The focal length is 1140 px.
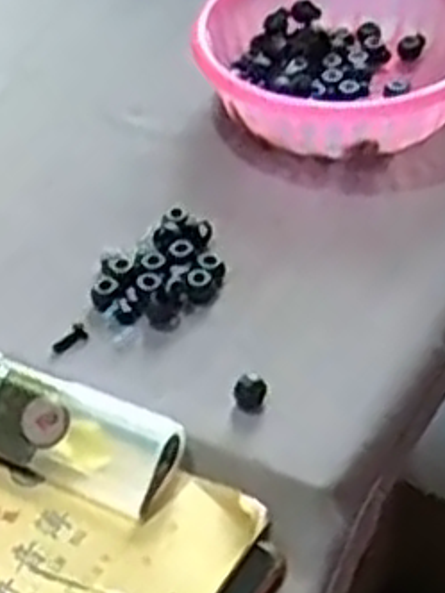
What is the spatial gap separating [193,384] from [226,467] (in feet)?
0.150

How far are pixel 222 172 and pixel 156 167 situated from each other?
3.9cm

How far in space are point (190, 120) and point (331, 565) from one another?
0.319 meters

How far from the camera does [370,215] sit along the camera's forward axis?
634mm

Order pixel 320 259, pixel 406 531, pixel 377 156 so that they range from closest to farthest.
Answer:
1. pixel 320 259
2. pixel 377 156
3. pixel 406 531

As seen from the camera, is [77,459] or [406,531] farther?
[406,531]

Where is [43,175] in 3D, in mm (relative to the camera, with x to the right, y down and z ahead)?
(-104, -70, 660)

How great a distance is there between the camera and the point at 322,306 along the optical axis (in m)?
0.573

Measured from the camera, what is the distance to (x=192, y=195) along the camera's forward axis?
64.0 cm

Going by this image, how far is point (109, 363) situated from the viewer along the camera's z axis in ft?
1.805

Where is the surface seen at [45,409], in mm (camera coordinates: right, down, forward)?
(-80, 52, 511)

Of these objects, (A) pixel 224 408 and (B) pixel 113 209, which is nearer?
(A) pixel 224 408

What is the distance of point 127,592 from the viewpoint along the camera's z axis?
46.7 cm

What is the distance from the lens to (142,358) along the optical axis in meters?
0.550

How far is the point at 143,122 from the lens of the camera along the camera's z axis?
70.0 cm

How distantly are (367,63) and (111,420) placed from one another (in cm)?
31.5

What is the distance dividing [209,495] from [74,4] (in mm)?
449

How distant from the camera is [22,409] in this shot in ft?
1.689

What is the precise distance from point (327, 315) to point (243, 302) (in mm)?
42

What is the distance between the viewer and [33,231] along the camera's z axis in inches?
24.39

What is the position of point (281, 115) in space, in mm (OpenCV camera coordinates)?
(32, -100, 637)

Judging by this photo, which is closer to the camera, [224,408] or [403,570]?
[224,408]

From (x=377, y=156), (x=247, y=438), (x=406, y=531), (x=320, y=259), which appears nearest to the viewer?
(x=247, y=438)
